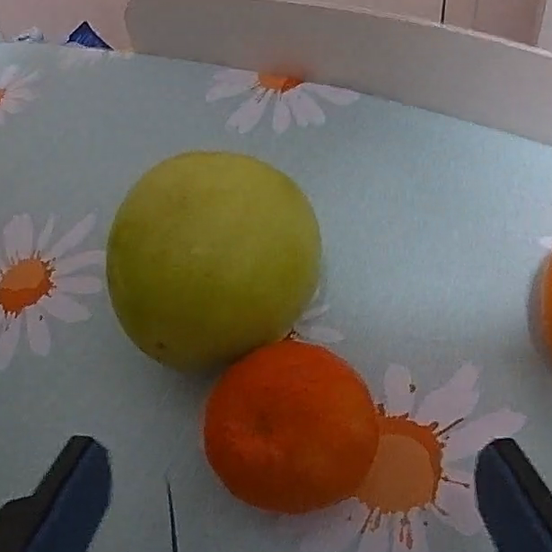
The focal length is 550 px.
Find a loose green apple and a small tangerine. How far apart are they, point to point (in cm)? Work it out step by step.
Loose green apple: at (214, 258), depth ~ 11.5 cm
Small tangerine: at (290, 426), depth ~ 10.8 cm
Difference across the image ~ 3.8 cm
Depth difference = 11.5 - 10.8 = 0.7 cm
Distance = sqrt(difference across the image**2 + depth difference**2) = sqrt(3.8**2 + 0.7**2) = 3.9 cm
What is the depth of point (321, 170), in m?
0.186
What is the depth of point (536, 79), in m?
0.165
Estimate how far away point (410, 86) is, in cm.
19.2
